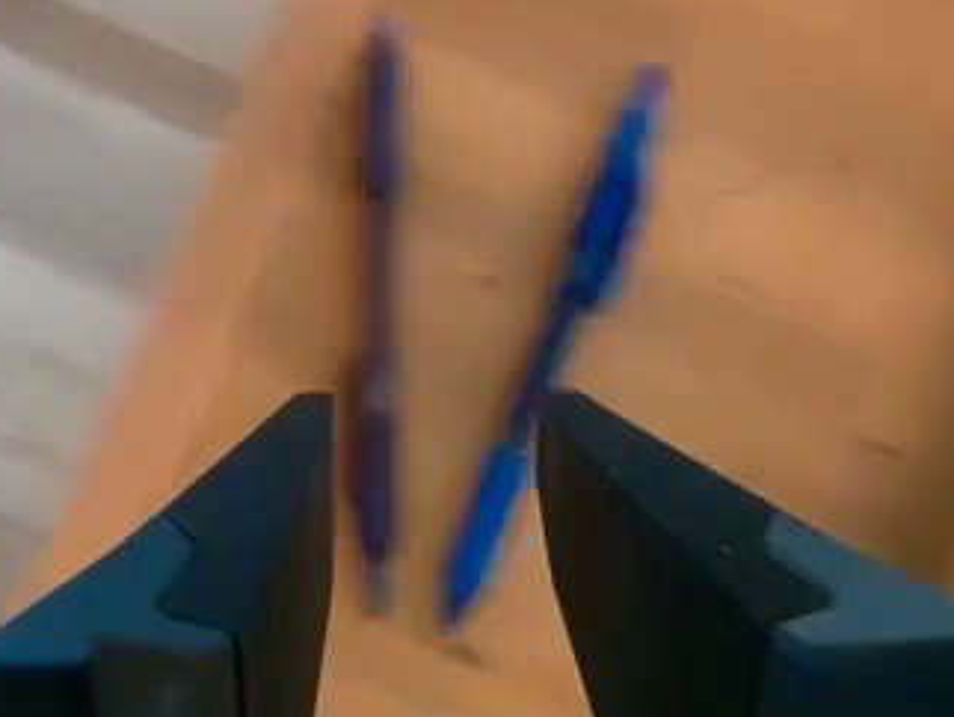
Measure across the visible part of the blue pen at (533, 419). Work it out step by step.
Physical size ≈ 14.4 cm
Edge pixels: (454, 626), (665, 75)
Size in the image = √((665 − 454)² + (626 − 75)²) = 590 px
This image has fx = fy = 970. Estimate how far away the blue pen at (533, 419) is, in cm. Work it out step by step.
Distance = focal length × physical size ÷ size in the image = 970 × 14.4 ÷ 590 = 23.7 cm
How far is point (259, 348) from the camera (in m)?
0.235
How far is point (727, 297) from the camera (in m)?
0.237
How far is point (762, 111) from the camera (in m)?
0.239
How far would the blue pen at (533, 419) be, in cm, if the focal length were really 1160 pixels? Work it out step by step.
Distance = focal length × physical size ÷ size in the image = 1160 × 14.4 ÷ 590 = 28.3 cm
